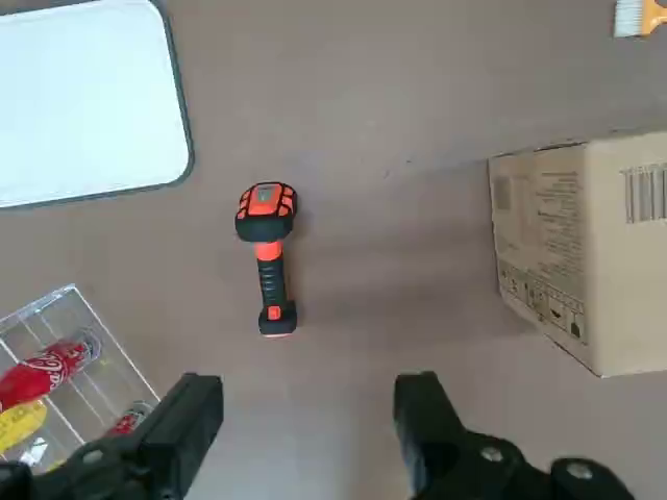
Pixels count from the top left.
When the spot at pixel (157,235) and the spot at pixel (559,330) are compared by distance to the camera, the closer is the spot at pixel (559,330).
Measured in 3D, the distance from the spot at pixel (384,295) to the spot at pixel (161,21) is 18 in.
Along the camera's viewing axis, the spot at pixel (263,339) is 23 in out.
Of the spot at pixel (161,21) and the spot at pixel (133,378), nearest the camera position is the spot at pixel (161,21).
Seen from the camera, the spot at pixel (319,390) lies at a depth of 24 in.
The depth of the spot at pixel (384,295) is 23 in.
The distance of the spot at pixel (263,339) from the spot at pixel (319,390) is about 5 in.
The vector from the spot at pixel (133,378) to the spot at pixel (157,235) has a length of 9 in.
